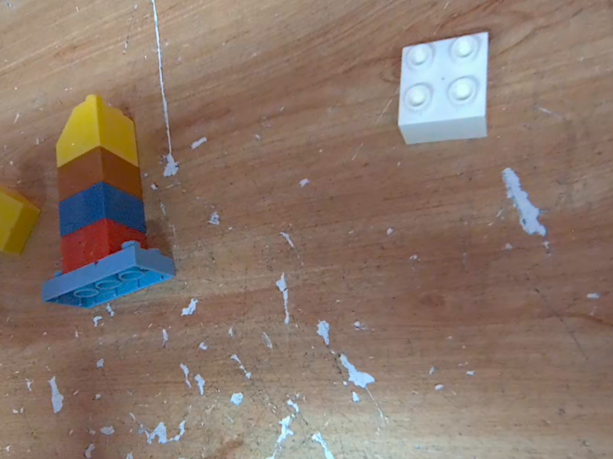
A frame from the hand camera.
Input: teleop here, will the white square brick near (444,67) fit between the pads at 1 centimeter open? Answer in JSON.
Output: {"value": false}
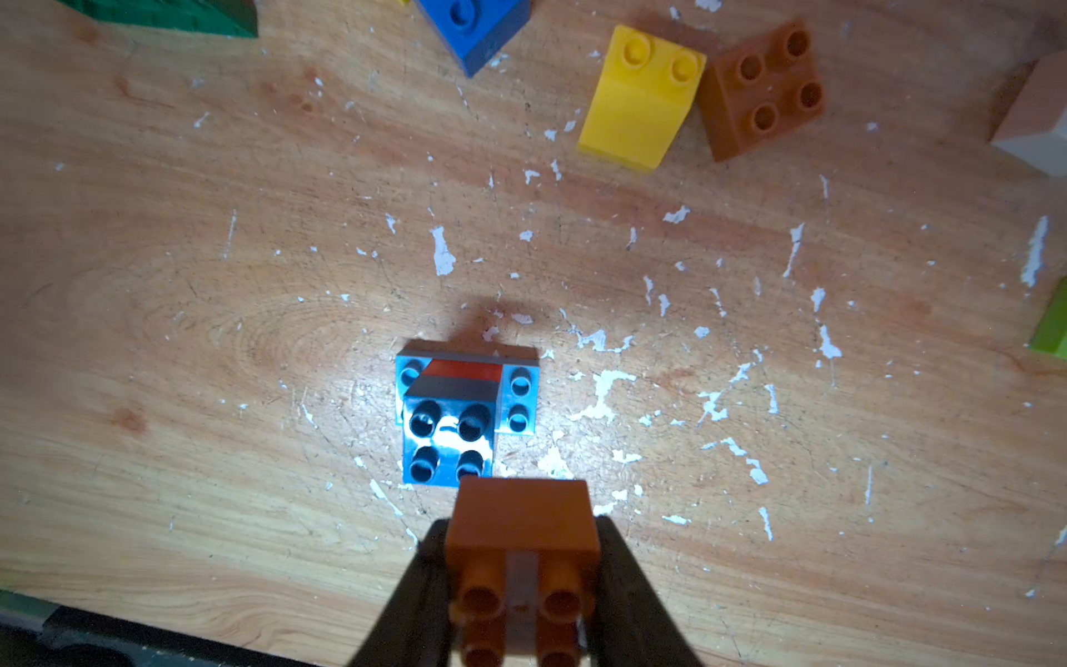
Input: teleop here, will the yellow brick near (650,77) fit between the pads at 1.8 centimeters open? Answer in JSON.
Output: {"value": false}
